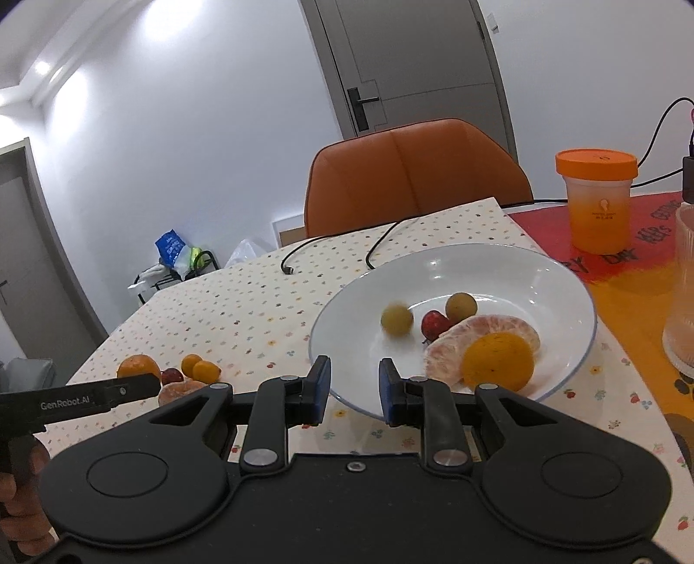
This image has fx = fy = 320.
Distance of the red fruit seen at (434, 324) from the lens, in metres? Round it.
The depth is 0.23 m.

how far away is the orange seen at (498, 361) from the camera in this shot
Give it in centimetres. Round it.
Looks like 16 cm.

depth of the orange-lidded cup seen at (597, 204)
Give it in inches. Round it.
It's 10 in away.

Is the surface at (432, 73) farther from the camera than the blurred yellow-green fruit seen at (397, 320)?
yes

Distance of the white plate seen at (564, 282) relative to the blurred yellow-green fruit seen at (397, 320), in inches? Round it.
I'd say 5 in.

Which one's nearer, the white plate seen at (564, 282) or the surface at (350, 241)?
It's the white plate seen at (564, 282).

